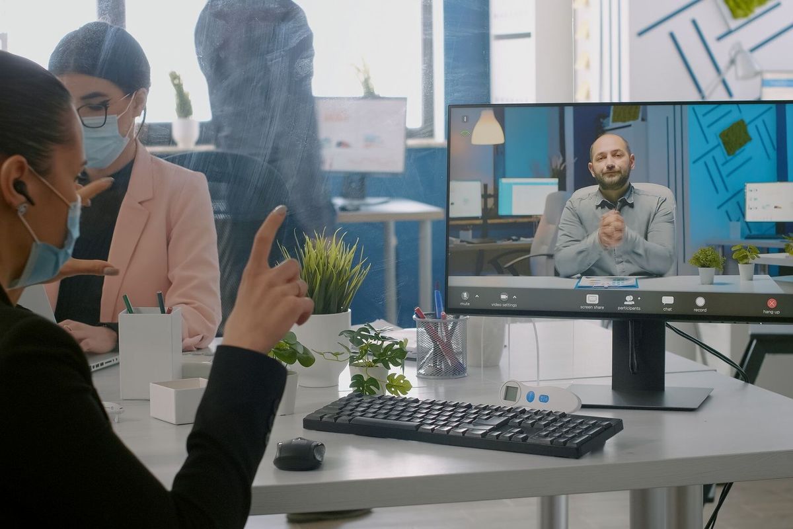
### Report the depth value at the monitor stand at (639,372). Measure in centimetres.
About 239 centimeters

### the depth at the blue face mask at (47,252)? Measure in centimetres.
About 177 centimeters

